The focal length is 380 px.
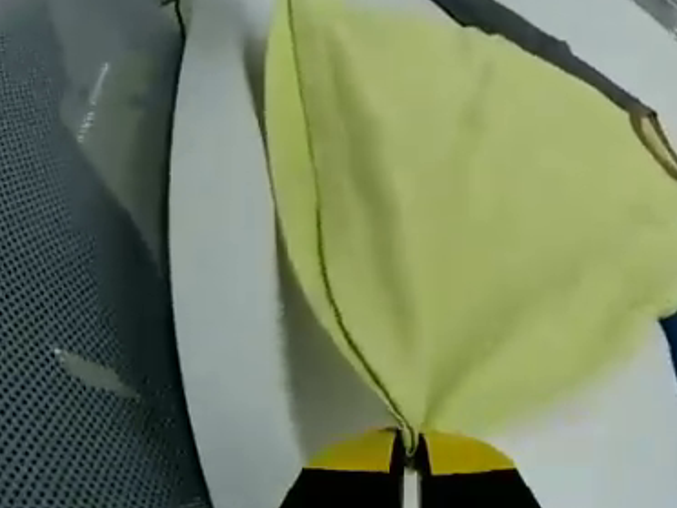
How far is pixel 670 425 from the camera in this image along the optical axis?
0.158 m

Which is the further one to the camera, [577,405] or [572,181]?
[572,181]

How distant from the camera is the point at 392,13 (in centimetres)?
35.8

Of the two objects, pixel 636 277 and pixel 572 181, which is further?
pixel 572 181

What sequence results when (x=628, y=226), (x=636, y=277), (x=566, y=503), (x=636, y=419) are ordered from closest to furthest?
(x=566, y=503)
(x=636, y=419)
(x=636, y=277)
(x=628, y=226)

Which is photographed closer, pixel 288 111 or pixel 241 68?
pixel 288 111

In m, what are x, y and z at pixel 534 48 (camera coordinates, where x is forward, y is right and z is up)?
(0.362, 0.216, 0.246)

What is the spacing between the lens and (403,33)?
1.061 feet

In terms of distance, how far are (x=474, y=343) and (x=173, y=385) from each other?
0.498 ft

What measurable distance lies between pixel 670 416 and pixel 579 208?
0.534ft

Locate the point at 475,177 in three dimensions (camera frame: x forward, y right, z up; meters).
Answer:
(0.237, 0.088, 0.051)

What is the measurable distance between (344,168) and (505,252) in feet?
0.347

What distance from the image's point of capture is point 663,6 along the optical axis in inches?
62.66

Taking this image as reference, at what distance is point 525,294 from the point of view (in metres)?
0.196

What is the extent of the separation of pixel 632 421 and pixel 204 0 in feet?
1.811

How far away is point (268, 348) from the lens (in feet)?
0.582

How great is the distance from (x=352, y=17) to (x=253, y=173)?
223mm

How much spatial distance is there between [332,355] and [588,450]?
14.7 centimetres

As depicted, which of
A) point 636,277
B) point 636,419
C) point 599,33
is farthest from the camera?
point 599,33

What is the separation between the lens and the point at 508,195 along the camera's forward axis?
0.762ft

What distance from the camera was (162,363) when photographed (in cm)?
17.6

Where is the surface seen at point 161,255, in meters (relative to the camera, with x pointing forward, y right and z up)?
(0.206, -0.103, -0.001)

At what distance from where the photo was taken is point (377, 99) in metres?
0.259
